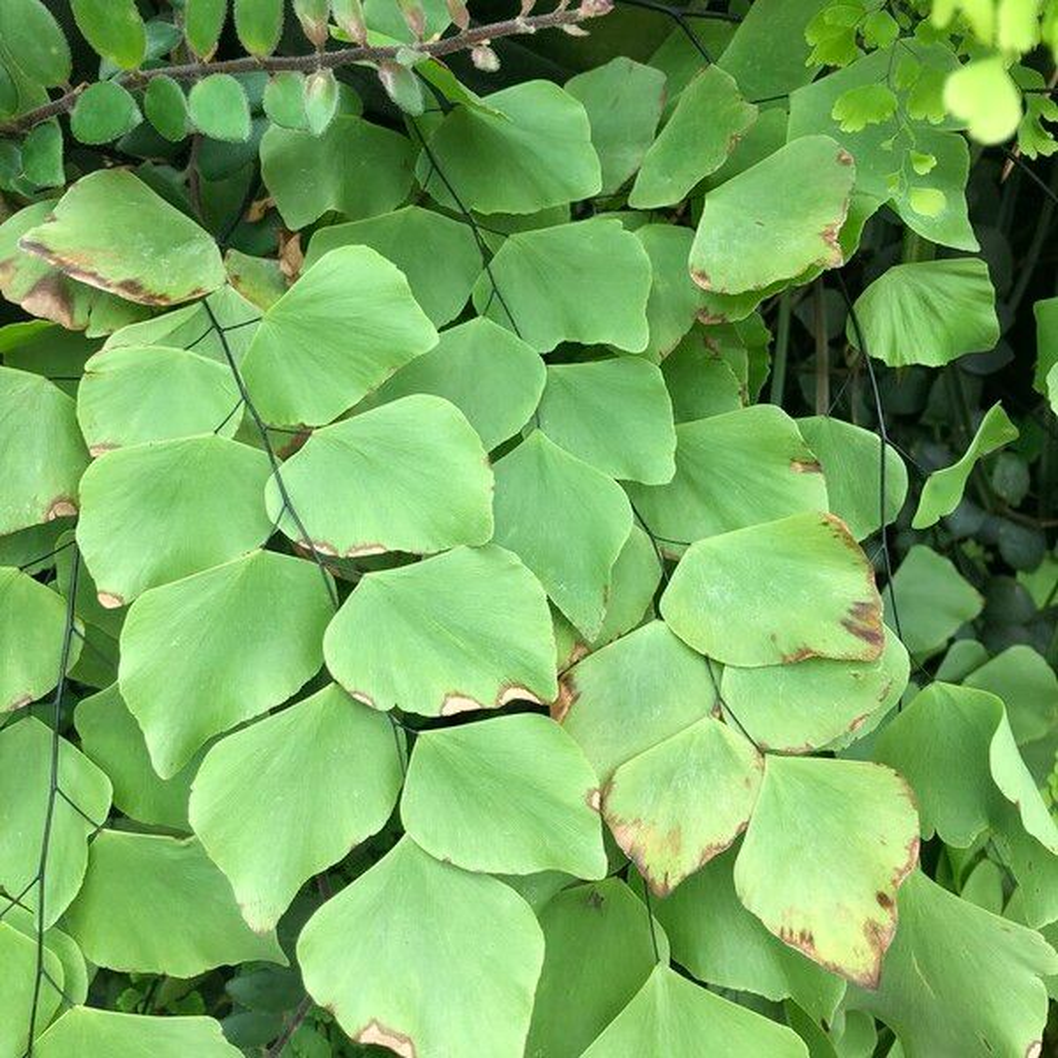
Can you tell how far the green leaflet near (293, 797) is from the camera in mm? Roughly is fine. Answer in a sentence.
The green leaflet near (293, 797) lies at roughly 423 mm from the camera.
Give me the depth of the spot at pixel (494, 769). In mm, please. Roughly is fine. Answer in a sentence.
The spot at pixel (494, 769) sits 430 mm from the camera.
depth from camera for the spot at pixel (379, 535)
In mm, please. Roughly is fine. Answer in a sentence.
The distance between the lens and the spot at pixel (379, 535) is 426 mm.
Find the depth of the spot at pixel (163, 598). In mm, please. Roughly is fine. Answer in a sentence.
By my estimate, the spot at pixel (163, 598) is 422 mm from the camera.
